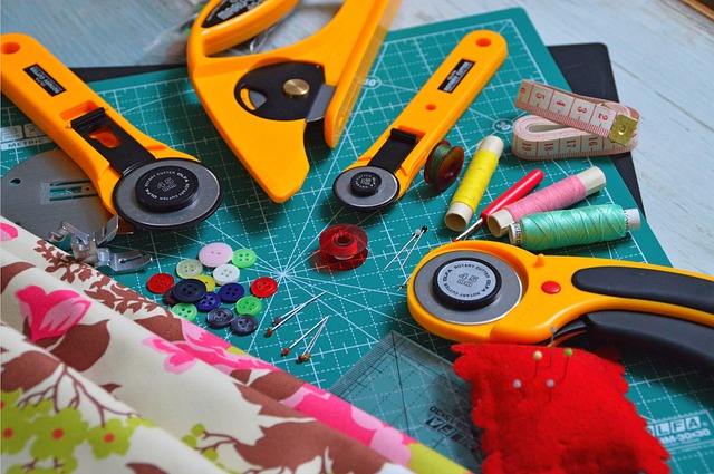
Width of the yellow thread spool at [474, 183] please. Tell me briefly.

12 millimeters, roughly.

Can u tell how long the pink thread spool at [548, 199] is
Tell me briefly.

55 millimeters, roughly.

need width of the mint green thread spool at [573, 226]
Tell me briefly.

Probably around 15 millimeters.

